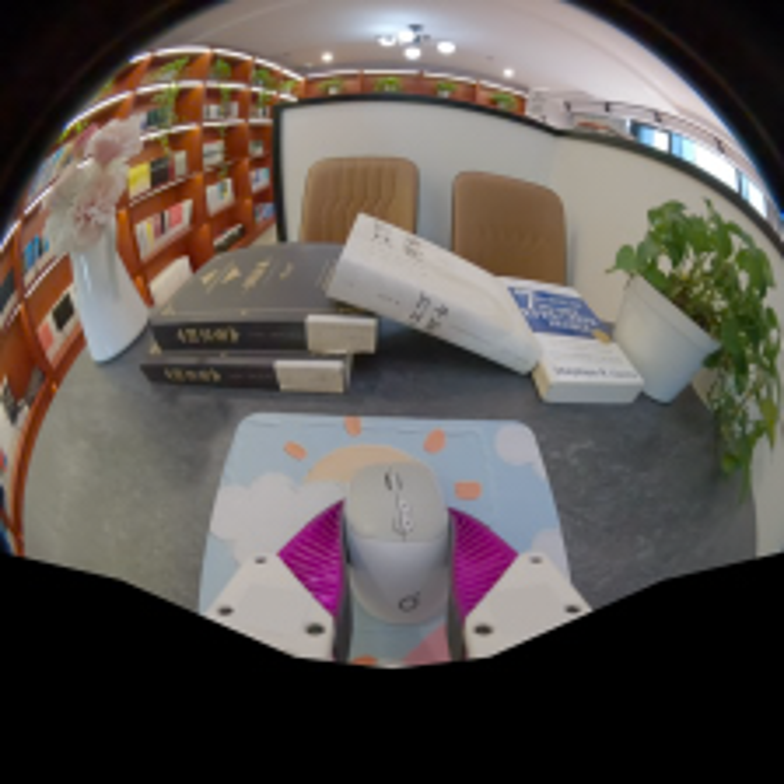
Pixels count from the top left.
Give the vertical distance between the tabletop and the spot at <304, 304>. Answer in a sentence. Its height is 6.7 centimeters.
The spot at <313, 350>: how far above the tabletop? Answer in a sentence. It's 3.4 centimeters up.
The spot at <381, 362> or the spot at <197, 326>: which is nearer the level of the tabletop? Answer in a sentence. The spot at <381, 362> is lower.
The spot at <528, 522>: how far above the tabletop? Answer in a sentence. It's 0.0 centimeters up.
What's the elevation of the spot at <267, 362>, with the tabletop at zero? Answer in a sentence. Its height is 3.2 centimeters.
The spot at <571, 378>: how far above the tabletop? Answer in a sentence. It's 2.9 centimeters up.
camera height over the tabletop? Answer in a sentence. It's 19.9 centimeters up.
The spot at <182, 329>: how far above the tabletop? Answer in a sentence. It's 5.8 centimeters up.
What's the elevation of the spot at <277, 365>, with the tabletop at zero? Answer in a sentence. It's 3.0 centimeters up.
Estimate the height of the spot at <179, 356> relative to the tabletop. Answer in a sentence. It's 3.3 centimeters up.
